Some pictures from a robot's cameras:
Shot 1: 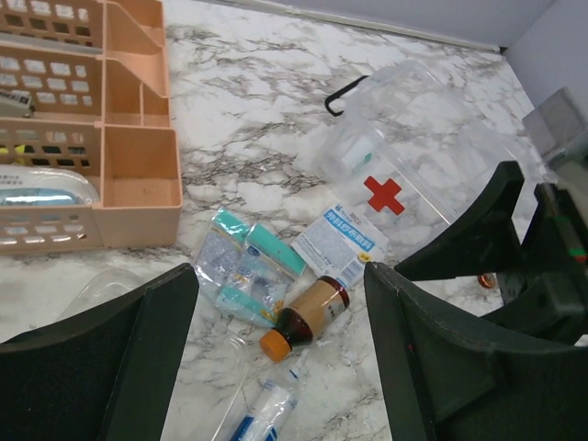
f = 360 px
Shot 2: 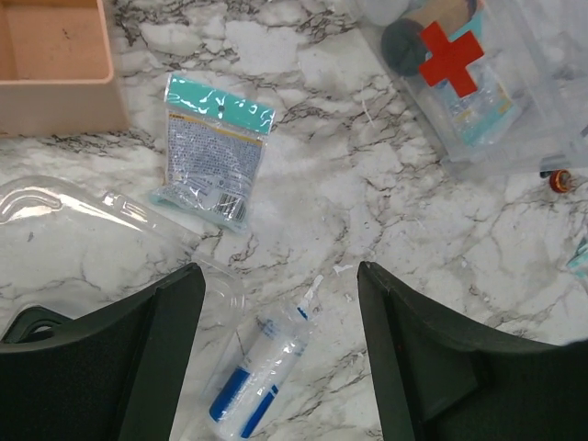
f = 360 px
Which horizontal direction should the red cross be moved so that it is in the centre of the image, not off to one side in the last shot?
Left
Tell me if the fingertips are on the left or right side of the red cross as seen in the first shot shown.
Left
